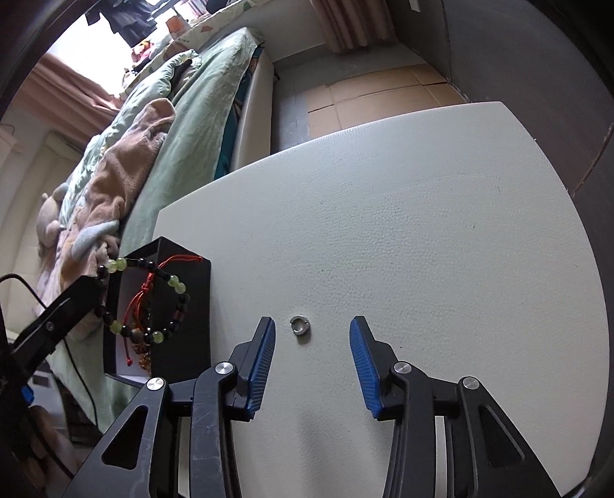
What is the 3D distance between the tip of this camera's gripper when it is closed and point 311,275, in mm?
43

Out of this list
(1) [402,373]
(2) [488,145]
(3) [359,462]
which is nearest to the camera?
(1) [402,373]

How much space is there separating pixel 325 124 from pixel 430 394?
99.1 centimetres

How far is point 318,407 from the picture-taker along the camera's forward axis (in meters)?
0.130

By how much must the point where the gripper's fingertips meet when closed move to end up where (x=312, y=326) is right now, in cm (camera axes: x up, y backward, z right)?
(-0.4, -2.0, 0.0)

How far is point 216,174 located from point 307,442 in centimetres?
48.7

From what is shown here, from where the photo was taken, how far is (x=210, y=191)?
0.238 meters

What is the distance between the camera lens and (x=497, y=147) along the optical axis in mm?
128

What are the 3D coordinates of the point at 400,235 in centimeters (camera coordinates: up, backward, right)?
(1.8, -14.5, 5.8)

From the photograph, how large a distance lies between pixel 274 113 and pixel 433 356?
1.235 meters

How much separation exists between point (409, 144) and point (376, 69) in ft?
3.838

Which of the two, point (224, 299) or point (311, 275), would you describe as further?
point (224, 299)

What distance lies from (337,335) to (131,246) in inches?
13.24

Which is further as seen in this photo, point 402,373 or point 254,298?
point 254,298

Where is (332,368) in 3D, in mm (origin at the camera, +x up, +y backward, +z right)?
(-64, -136, 13)

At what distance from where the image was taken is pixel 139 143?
332mm

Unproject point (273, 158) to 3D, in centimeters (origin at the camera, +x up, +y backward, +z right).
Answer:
(10.4, -21.6, -3.7)

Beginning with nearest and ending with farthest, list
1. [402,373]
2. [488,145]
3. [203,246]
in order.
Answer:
[402,373]
[488,145]
[203,246]

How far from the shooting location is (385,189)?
15.9 cm

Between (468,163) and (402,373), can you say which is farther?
(468,163)

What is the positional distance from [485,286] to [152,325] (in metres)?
0.212

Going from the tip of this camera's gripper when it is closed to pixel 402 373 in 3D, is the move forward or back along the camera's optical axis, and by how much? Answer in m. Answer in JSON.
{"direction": "back", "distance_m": 0.056}

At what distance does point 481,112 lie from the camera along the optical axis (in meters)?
0.140

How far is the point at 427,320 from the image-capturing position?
0.123 meters

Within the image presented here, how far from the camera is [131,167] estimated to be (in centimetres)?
33.2

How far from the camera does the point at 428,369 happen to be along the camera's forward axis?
11.3 cm

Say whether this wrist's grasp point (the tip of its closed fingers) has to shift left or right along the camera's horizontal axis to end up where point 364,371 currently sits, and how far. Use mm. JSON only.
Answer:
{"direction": "right", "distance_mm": 21}
